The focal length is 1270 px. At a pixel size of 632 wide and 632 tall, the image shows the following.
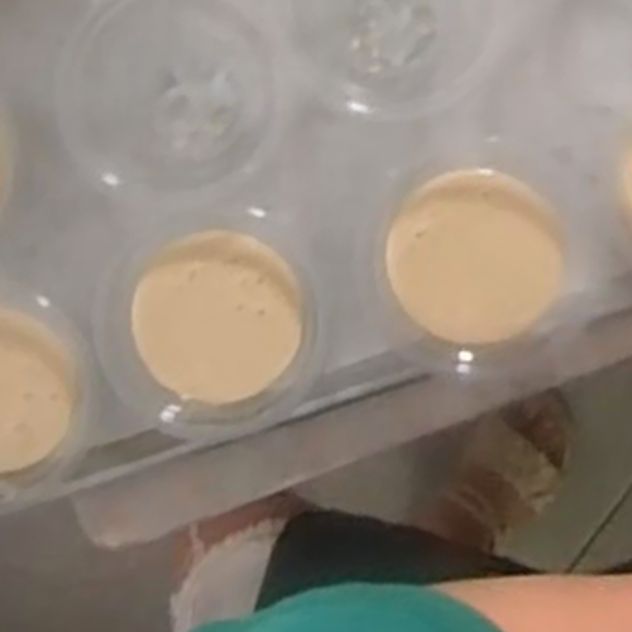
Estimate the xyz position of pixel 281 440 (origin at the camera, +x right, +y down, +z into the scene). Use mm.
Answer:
(-16, 57, 587)

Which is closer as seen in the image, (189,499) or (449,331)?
(449,331)

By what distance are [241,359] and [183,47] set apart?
15.4 centimetres

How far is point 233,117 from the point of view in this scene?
0.57m

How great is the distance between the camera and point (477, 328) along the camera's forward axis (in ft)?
1.70

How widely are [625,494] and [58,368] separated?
961 millimetres

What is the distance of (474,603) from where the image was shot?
0.45 m

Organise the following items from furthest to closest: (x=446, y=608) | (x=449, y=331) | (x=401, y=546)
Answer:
(x=401, y=546) > (x=449, y=331) > (x=446, y=608)

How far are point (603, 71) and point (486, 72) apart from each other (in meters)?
0.05

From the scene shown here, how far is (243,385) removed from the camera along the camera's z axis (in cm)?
52.3

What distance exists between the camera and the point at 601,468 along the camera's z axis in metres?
1.36

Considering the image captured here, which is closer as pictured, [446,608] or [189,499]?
[446,608]

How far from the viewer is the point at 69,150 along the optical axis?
1.872ft

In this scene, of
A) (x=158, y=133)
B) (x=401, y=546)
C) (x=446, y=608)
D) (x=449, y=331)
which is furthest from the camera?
(x=401, y=546)

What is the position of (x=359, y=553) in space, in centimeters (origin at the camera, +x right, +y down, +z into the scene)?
(2.6, 14.8, 80.7)

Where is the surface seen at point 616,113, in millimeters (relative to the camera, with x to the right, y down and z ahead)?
(132, -89, 565)

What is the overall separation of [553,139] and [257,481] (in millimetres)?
206

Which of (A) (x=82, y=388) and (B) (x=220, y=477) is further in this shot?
(B) (x=220, y=477)

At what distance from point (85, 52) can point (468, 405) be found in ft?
0.77

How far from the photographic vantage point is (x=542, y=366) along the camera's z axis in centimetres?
57.5

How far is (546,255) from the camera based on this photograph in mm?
506

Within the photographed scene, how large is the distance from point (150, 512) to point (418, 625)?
20.1 cm

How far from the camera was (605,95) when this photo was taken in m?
0.56
